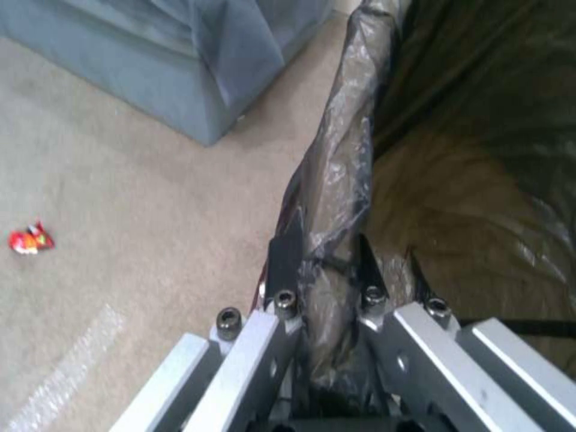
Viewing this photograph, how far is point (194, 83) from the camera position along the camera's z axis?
0.609 m

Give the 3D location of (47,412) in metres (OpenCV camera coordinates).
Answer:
(-0.298, 0.178, 0.362)

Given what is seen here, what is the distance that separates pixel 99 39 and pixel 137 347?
55.7 cm

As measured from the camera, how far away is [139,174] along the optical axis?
0.621 m

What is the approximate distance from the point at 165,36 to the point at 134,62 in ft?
0.551

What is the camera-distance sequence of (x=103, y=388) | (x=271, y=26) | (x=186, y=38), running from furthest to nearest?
(x=271, y=26), (x=186, y=38), (x=103, y=388)

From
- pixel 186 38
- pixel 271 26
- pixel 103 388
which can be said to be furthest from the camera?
pixel 271 26

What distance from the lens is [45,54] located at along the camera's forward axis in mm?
817

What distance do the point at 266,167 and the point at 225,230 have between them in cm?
16.5

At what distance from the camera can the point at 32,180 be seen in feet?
1.839

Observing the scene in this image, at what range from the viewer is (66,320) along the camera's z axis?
0.424 metres

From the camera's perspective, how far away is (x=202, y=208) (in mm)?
603

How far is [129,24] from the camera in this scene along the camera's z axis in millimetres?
568

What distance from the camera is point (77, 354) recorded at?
0.401 metres

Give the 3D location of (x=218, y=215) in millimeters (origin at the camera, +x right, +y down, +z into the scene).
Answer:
(-142, -6, 598)

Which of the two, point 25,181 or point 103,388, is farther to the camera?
point 25,181

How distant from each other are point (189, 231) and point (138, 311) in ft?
0.497

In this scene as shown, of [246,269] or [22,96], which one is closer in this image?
[246,269]

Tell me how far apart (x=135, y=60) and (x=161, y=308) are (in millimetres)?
441

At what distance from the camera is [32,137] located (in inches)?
24.67

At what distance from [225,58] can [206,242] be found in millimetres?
257

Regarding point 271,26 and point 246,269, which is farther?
point 271,26

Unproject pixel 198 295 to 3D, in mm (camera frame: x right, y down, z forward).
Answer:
(-147, 94, 486)
